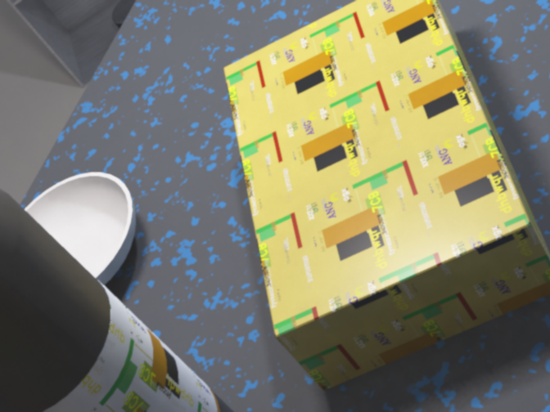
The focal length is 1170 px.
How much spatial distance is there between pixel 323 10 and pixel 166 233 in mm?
221

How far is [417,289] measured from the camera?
0.641 m

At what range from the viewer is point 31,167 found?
90.78 inches

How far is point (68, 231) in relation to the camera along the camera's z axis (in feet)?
2.917

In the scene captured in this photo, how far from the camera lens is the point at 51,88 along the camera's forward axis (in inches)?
96.03

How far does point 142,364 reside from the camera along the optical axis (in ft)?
1.984

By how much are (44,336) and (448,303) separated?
0.759 ft

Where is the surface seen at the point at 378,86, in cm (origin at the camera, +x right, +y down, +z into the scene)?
(6.5, -7.6, 73.5)

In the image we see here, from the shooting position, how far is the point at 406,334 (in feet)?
2.194

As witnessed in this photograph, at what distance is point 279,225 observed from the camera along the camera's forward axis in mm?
702

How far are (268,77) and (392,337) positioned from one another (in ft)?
0.709

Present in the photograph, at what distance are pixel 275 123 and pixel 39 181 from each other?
0.276 metres

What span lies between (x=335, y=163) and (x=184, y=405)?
0.177 meters

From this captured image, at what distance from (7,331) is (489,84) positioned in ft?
1.284

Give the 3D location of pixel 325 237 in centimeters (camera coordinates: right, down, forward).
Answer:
(2.9, 1.8, 67.9)

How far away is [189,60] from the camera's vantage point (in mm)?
958

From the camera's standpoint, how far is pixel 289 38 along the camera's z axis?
806 millimetres

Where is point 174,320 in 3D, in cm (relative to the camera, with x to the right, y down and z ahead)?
(-6.8, 7.7, 78.9)
